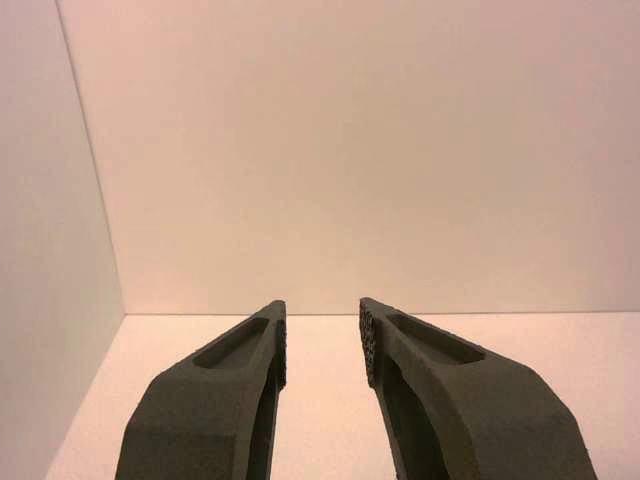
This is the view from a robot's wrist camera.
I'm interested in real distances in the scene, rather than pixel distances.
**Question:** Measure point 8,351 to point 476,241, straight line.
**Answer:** 23.6 in

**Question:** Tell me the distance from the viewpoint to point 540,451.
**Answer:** 2.8 in

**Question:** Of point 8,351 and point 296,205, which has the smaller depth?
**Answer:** point 8,351

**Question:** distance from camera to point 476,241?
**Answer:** 25.8 in

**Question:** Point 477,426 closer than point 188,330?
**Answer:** yes

